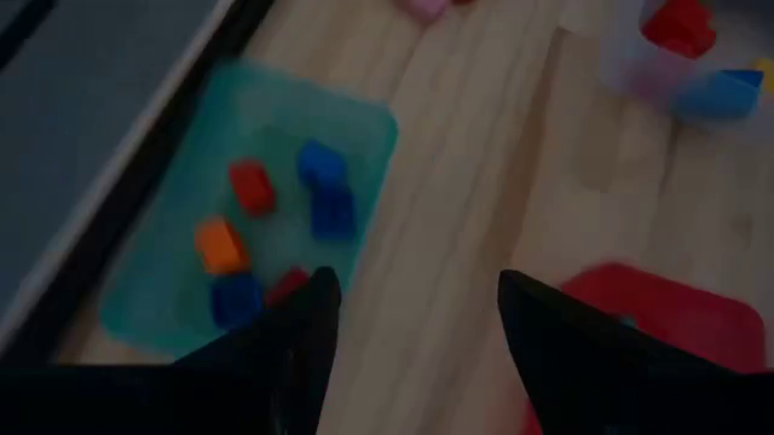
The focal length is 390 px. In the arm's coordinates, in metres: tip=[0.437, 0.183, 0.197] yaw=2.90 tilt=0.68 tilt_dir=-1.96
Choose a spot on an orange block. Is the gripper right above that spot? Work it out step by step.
Orange block: pixel (219, 243)
Where the gripper would land: (376, 328)
Gap right in the image ≈ -0.107 m
Gap up in the image ≈ 0.051 m
Image right, in the arm's axes = (cos(yaw), sin(yaw)) = (cos(2.90), sin(2.90)) = (-0.971, 0.239)
Image up, in the arm's axes = (-sin(yaw), cos(yaw)) = (-0.239, -0.971)
Move = gap right * image right + gap up * image up = -0.107 * (-0.971, 0.239) + 0.051 * (-0.239, -0.971) = (0.092, -0.075) m
Goal = tip + move = (0.437, 0.183) + (0.092, -0.075) = (0.529, 0.108) m
Distance to move = sqrt(0.092^2 + (-0.075)^2) = 0.119 m
Lined up (within 0.02 m)? 0.119 >= 0.02, so no
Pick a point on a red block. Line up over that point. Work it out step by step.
Red block: pixel (254, 191)
Where the gripper would land: (376, 328)
Gap right in the image ≈ -0.088 m
Gap up in the image ≈ 0.089 m
Image right, in the arm's axes = (cos(yaw), sin(yaw)) = (cos(2.90), sin(2.90)) = (-0.971, 0.239)
Image up, in the arm's axes = (-sin(yaw), cos(yaw)) = (-0.239, -0.971)
Move = gap right * image right + gap up * image up = -0.088 * (-0.971, 0.239) + 0.089 * (-0.239, -0.971) = (0.064, -0.107) m
Goal = tip + move = (0.437, 0.183) + (0.064, -0.107) = (0.501, 0.076) m
Distance to move = sqrt(0.064^2 + (-0.107)^2) = 0.125 m
Lined up to begin with (within 0.02 m)? 0.125 >= 0.02, so no
